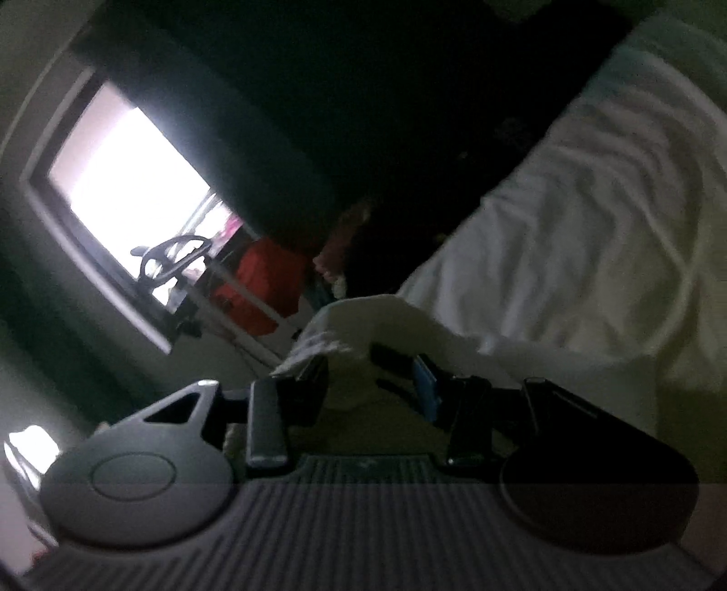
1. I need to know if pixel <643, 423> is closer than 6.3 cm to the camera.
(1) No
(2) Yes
(1) No
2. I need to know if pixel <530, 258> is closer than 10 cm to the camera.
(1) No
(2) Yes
(1) No
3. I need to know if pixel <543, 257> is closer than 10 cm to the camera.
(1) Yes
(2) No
(2) No
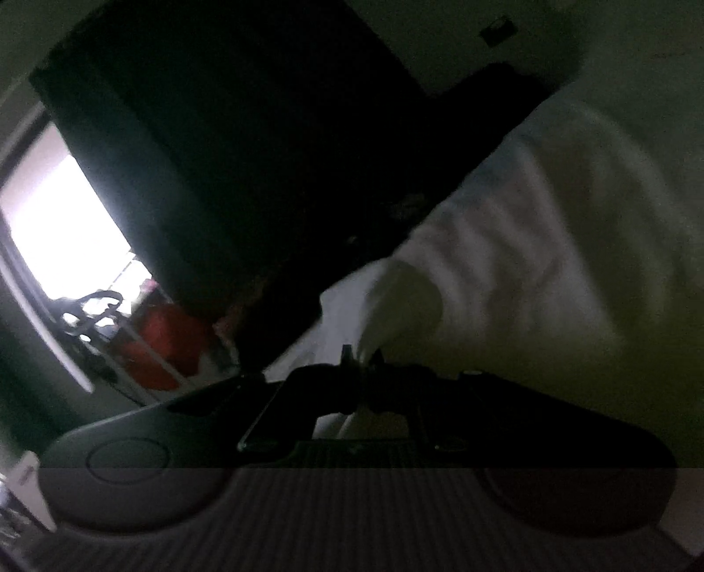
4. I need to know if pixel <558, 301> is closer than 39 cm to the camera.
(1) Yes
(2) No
(1) Yes
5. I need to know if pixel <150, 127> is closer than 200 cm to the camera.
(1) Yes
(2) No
(1) Yes
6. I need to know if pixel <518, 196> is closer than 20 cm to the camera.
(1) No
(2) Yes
(1) No
